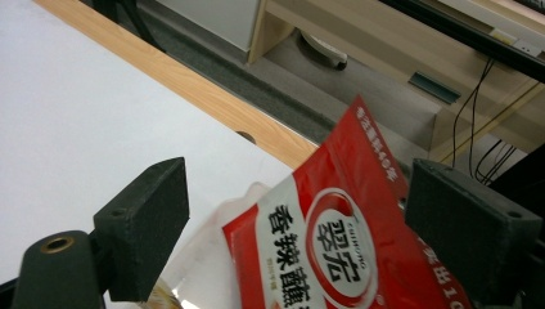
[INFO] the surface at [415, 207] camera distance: 0.094 m
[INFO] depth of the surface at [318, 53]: 1.875 m
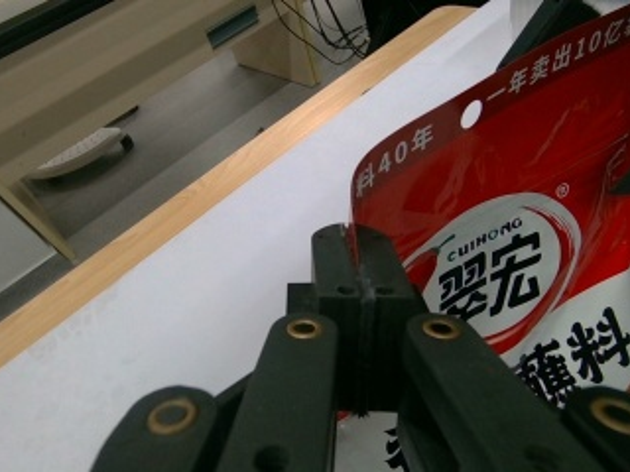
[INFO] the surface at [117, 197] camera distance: 1.575 m
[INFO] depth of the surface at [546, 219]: 0.145 m
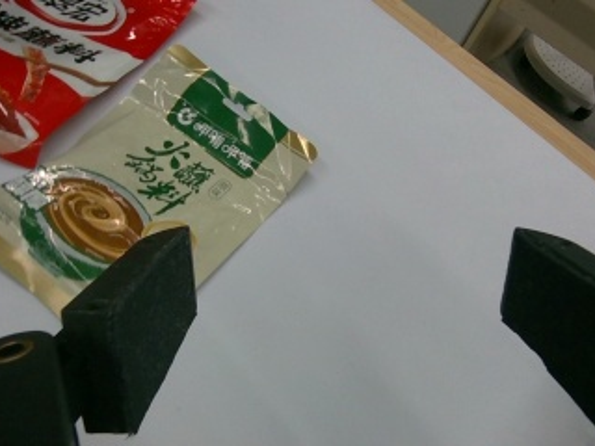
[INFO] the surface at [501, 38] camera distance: 1.533 m
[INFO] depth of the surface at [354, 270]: 0.253 m
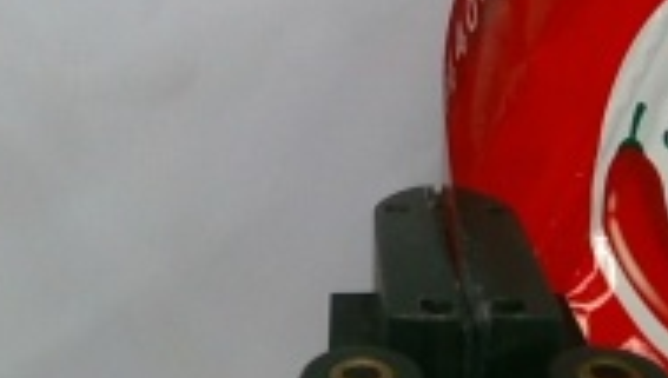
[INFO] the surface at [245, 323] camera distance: 0.138 m
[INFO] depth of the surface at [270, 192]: 0.149 m
